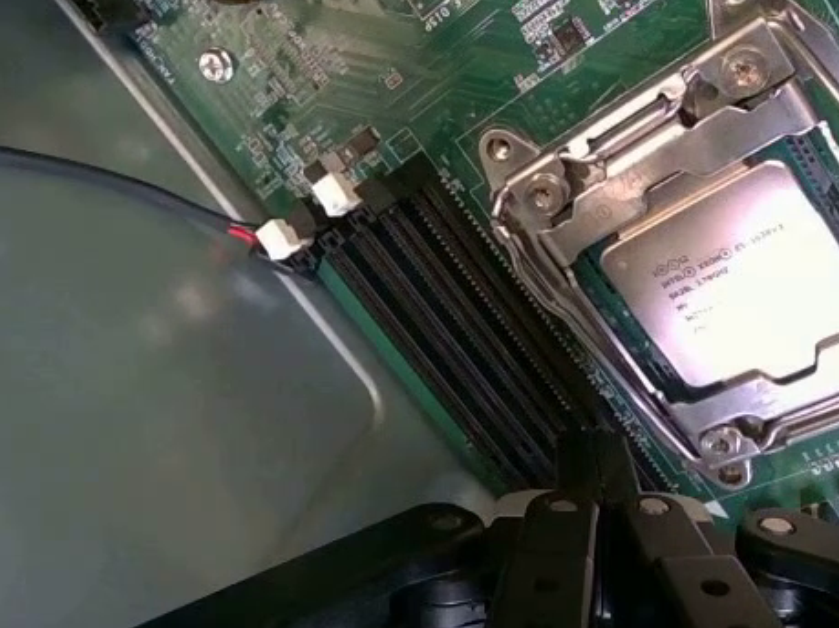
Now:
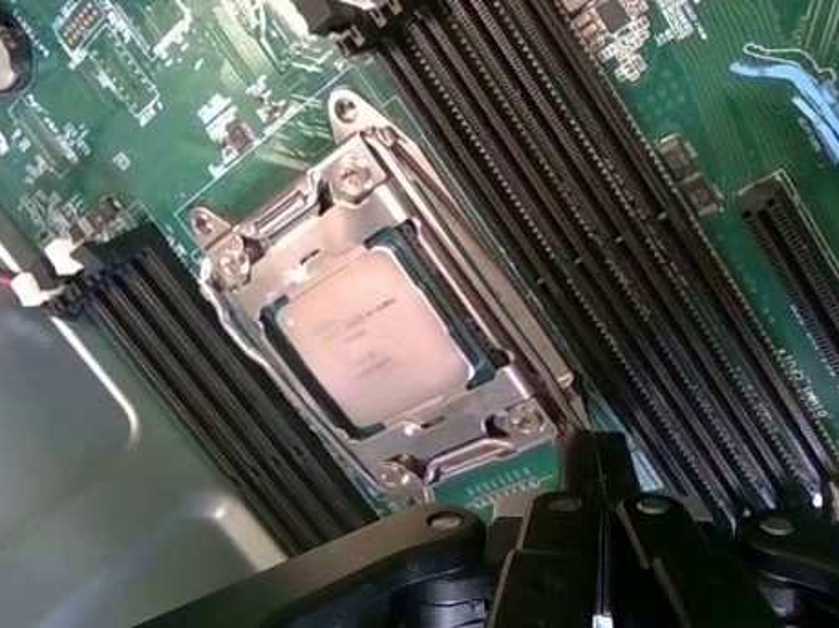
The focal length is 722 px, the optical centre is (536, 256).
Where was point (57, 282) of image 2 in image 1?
[319, 228]
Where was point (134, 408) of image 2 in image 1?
[374, 381]
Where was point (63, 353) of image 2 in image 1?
[293, 318]
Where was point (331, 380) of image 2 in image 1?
[665, 333]
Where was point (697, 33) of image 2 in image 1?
out of view
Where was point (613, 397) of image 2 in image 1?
out of view
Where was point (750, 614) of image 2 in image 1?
on the gripper
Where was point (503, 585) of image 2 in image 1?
on the gripper
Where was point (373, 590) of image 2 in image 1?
on the gripper
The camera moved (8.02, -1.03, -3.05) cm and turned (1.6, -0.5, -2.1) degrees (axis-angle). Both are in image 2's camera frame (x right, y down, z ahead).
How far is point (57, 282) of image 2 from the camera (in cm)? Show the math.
Match in image 1: (319, 228)
Lens distortion: small
Without the rotation = (319, 228) rotated by (-1.6, 0.5, 2.1) degrees = (327, 240)
Disparity in x = 327 − 57 = 270 px
Pixels from centre = 327 − 536 = -209 px
Depth = (focal length × move right − pixels from centre × move ahead) / disparity = (722 × 8.02 − (-209) × (-3.05)) / 270 = (5790.44 − 637.45) / 270 = 5152.99 / 270 = 19.1 cm
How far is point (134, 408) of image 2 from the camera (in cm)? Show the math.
Match in image 1: (374, 381)
Lens distortion: small
Without the rotation = (374, 381) rotated by (-1.6, 0.5, 2.1) degrees = (375, 396)
Disparity in x = 375 − 134 = 241 px
Pixels from centre = 375 − 536 = -161 px
Depth = (focal length × move right − pixels from centre × move ahead) / disparity = (722 × 8.02 − (-161) × (-3.05)) / 241 = (5790.44 − 491.05) / 241 = 5299.39 / 241 = 22.0 cm
